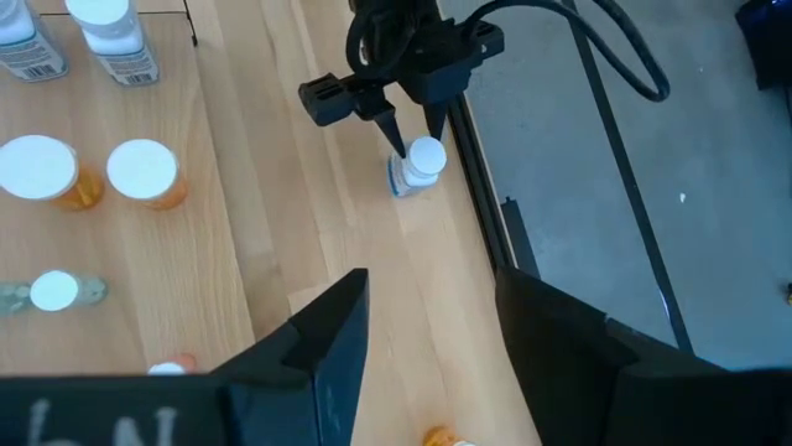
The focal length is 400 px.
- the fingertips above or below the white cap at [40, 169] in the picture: below
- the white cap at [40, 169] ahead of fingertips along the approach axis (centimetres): 17.0
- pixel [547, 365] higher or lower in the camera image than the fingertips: lower
